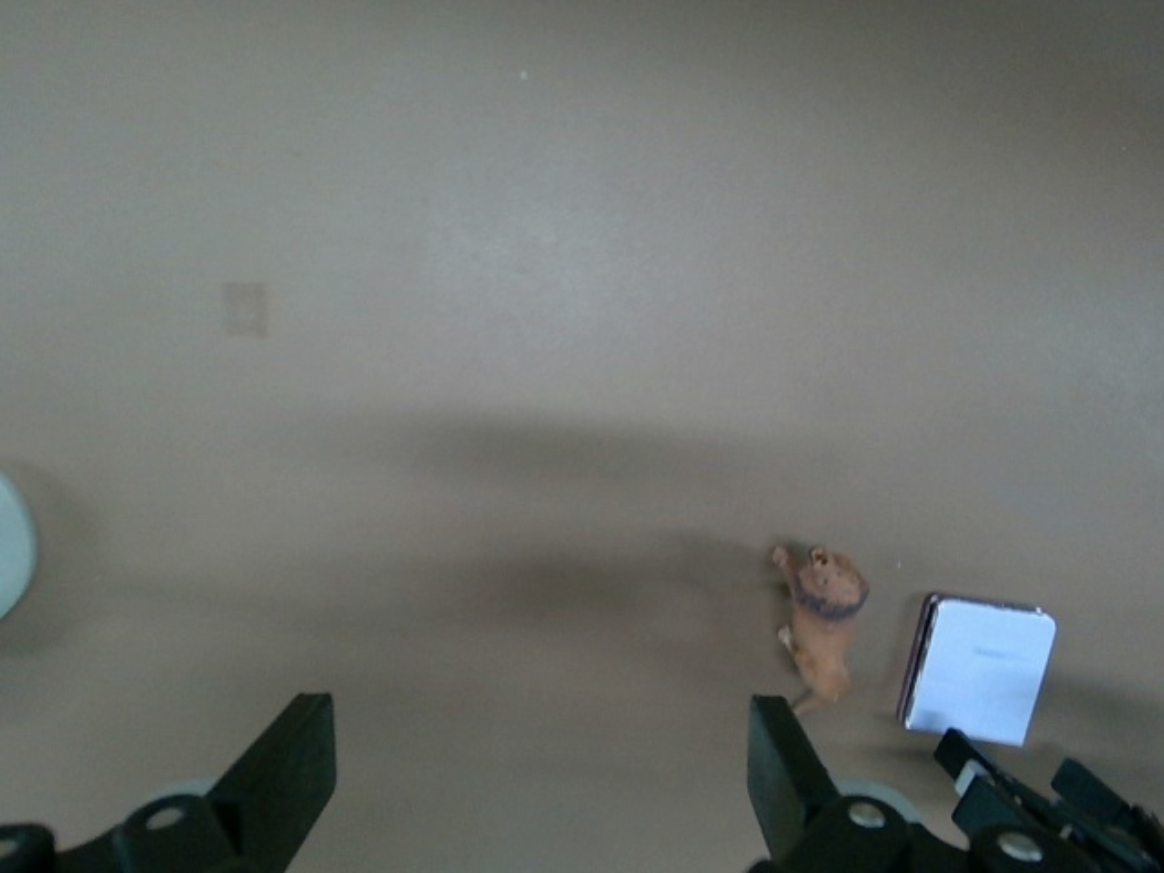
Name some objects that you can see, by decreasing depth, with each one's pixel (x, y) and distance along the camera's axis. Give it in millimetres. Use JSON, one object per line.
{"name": "light blue round object", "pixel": [19, 544], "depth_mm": 382}
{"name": "brown lion figurine", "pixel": [828, 593], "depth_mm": 360}

